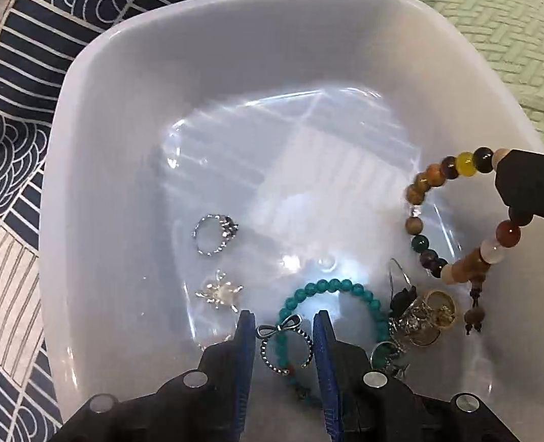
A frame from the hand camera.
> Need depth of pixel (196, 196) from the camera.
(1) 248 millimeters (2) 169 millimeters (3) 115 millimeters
(2)
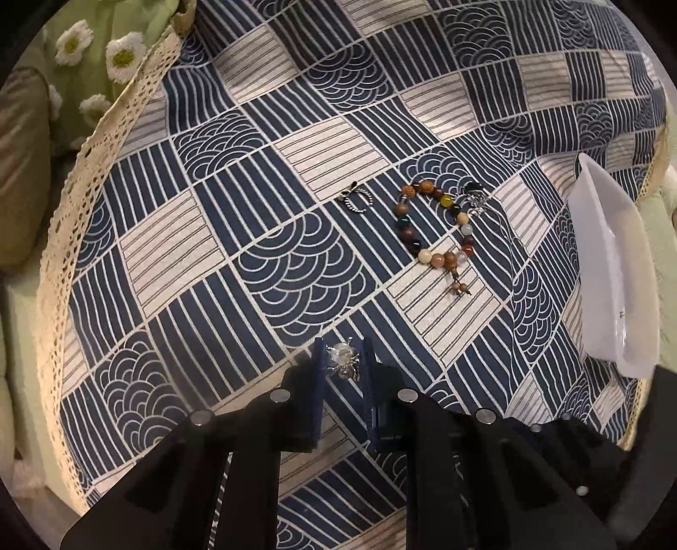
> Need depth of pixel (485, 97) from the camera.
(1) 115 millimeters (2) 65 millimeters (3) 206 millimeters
(3)
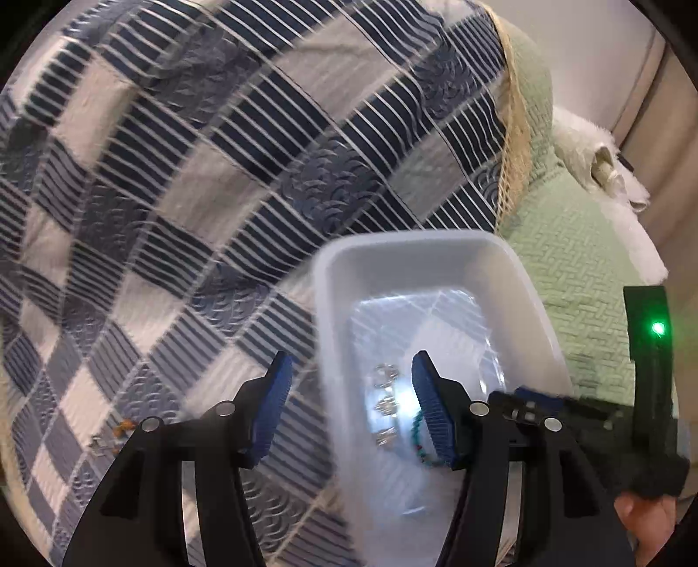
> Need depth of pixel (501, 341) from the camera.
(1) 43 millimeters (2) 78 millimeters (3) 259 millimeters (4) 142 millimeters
(3)
